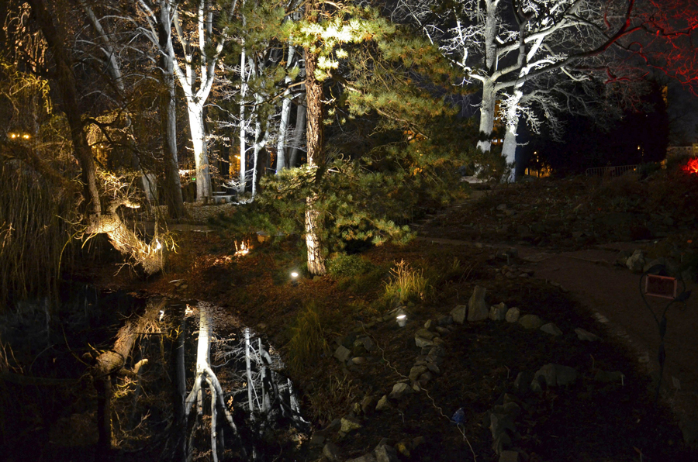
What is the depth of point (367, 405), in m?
4.508
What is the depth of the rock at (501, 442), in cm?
337.1
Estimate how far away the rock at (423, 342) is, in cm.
525.4
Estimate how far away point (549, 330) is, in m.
4.863
